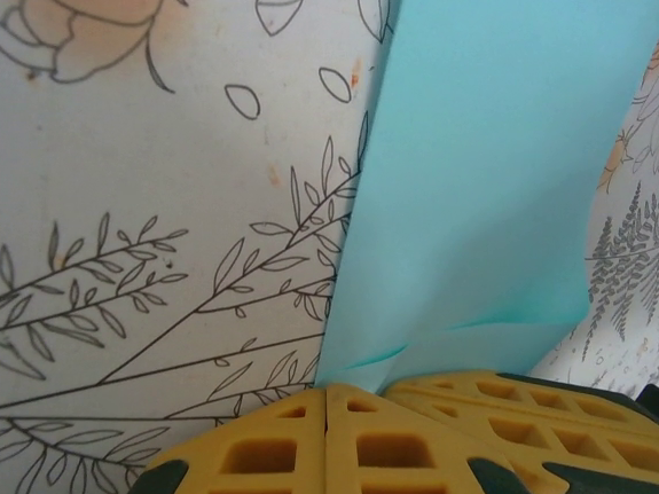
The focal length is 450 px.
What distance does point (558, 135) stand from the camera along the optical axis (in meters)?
0.11

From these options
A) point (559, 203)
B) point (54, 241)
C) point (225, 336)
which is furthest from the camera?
point (559, 203)

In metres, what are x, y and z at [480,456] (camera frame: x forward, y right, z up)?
(0.064, 0.021, -0.030)

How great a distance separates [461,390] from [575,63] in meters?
0.08

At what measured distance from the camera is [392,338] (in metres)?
0.10

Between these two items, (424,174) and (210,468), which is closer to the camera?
(210,468)

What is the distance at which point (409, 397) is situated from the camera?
10.4 centimetres

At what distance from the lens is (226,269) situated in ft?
0.23

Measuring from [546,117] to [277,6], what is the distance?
0.07m

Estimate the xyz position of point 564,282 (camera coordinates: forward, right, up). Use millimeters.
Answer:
(146, 75, -11)

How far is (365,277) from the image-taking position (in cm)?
8.8

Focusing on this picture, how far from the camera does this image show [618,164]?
0.14m

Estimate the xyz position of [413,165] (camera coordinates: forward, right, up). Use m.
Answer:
(0.084, 0.016, 0.015)

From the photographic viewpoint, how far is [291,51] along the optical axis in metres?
0.06

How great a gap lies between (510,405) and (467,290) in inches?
1.09

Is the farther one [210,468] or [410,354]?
[410,354]

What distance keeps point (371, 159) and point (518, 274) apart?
7.0cm

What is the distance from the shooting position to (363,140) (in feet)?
0.25

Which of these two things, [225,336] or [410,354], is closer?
[225,336]

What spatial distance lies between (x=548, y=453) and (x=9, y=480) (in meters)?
0.09

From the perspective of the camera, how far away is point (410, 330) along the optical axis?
4.10 inches

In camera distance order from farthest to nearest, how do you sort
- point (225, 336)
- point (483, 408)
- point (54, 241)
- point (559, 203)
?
point (559, 203) > point (483, 408) > point (225, 336) > point (54, 241)
